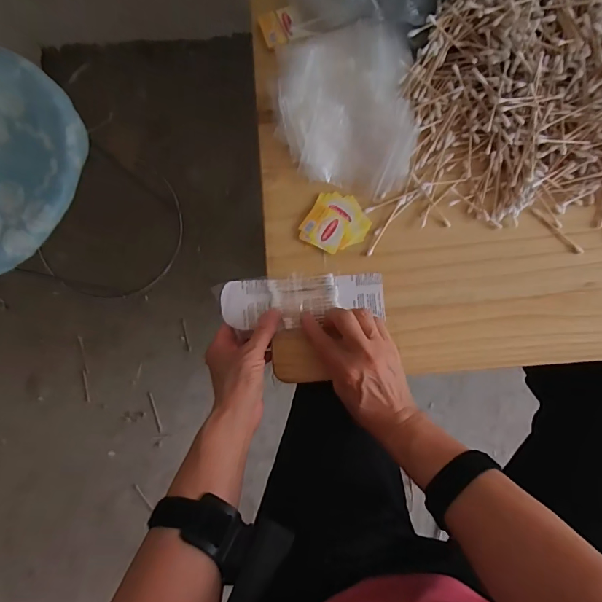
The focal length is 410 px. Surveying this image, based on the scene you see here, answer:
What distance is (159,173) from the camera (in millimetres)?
937

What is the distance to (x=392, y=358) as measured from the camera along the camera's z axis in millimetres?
394

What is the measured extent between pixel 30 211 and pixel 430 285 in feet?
1.668

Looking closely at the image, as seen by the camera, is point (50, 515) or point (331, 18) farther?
point (50, 515)

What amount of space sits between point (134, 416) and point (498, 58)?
91.6 centimetres

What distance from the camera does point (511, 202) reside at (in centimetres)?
43.6

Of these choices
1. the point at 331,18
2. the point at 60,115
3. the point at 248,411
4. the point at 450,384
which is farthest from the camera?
the point at 450,384

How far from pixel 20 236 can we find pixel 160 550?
0.439m

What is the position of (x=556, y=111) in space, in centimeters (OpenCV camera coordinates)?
(25.9, -19.2, 41.3)

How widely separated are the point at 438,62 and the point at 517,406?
74.4cm

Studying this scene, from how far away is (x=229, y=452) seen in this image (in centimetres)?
35.2

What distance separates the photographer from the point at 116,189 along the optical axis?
915mm

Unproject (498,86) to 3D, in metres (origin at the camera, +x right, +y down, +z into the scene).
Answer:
(0.202, -0.220, 0.417)

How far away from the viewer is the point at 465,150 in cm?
44.2

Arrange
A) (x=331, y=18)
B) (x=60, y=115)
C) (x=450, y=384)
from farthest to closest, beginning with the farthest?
(x=450, y=384), (x=60, y=115), (x=331, y=18)

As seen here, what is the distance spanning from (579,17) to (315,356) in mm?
427

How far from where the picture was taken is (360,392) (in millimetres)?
378

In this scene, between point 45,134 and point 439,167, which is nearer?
point 439,167

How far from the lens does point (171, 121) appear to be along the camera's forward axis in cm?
95.0

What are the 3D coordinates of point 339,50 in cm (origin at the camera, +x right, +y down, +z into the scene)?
(4.1, -26.2, 42.7)

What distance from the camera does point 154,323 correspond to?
3.021 feet

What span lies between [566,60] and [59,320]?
39.78 inches

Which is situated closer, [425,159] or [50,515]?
[425,159]
